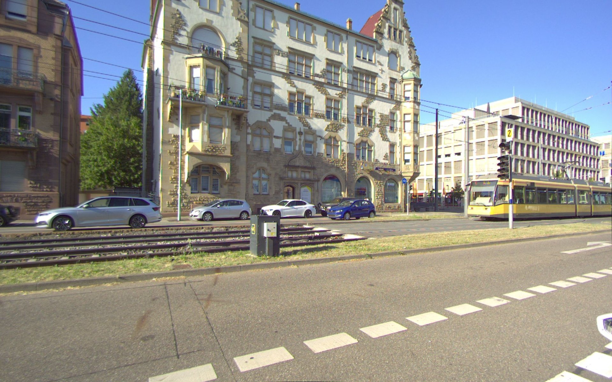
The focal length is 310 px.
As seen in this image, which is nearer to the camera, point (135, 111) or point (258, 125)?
point (258, 125)

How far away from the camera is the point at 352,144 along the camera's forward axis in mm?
33279

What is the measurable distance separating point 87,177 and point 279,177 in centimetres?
2714

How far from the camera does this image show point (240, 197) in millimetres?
26747

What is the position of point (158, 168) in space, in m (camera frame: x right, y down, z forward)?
(-11.29, -1.81, 23.63)

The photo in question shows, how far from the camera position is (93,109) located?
4721cm

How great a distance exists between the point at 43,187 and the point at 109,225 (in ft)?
30.3

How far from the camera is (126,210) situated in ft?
45.8

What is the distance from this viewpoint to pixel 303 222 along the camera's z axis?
16.7 m

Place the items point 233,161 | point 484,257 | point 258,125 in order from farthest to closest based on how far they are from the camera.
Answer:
point 258,125 > point 233,161 > point 484,257

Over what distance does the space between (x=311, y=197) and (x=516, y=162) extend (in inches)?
2542

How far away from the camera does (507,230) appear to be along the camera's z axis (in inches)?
470

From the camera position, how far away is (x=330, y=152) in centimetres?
3183

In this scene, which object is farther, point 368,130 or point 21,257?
point 368,130

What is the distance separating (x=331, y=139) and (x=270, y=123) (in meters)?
6.78

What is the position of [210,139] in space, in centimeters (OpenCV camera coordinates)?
(-761, -403, 2449)

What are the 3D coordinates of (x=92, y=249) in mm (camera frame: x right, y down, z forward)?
(-5842, 1464, 8481)

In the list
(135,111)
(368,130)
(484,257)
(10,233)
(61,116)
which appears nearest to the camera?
(484,257)

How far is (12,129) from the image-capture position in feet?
62.6

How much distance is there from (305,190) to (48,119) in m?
20.0

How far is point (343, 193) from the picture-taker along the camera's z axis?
32625 millimetres

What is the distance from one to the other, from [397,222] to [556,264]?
11.0m

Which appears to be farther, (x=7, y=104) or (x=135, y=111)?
(x=135, y=111)
